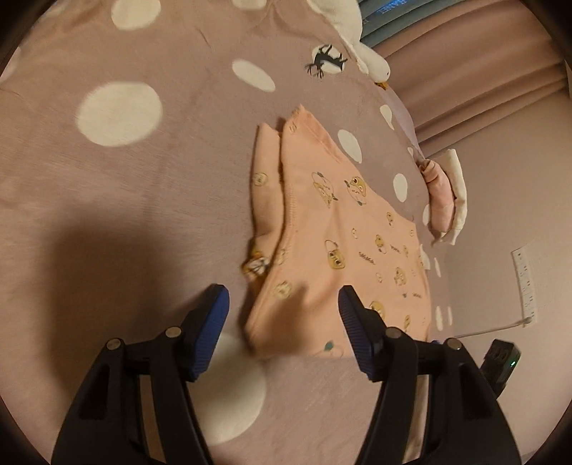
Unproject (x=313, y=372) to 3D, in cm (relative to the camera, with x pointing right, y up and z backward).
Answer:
(2.1, -10.3, -14.0)

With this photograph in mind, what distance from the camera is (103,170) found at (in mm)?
89

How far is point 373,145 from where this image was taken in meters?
0.391

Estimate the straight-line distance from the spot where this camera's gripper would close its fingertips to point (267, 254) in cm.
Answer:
2.7

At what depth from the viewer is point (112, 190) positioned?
0.091m

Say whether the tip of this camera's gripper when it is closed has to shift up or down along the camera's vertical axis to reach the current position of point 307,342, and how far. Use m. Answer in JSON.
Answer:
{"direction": "down", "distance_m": 0.036}

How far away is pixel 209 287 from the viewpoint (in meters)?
0.117

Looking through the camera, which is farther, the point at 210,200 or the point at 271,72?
the point at 271,72

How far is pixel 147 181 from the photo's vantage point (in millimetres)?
109

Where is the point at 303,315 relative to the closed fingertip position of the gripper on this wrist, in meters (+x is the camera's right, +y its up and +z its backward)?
(0.012, -0.019, -0.008)

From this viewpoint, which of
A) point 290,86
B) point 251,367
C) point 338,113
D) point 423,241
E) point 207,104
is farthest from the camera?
point 423,241

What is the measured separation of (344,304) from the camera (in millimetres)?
111

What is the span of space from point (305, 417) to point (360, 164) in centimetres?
36.3

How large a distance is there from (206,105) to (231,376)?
20.5 cm

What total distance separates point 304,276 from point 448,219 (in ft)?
1.990

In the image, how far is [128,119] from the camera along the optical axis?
4.17 inches

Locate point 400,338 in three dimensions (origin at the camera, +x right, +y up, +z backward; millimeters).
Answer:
(44, -40, -70)

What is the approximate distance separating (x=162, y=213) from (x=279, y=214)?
81mm

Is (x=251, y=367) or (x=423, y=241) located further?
(x=423, y=241)

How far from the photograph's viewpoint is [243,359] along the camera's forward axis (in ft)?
0.369

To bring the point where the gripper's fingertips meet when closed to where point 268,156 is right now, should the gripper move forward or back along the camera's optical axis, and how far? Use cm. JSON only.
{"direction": "forward", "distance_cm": 4.9}

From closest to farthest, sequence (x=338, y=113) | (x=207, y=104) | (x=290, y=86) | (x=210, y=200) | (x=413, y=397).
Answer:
(x=413, y=397) → (x=210, y=200) → (x=207, y=104) → (x=290, y=86) → (x=338, y=113)

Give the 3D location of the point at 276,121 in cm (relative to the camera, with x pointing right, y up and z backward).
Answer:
(-1.1, 12.6, -22.3)

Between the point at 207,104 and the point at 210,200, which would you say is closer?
the point at 210,200

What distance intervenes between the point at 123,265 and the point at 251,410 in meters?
0.110

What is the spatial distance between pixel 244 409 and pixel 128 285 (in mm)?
95

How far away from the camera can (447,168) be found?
0.506m
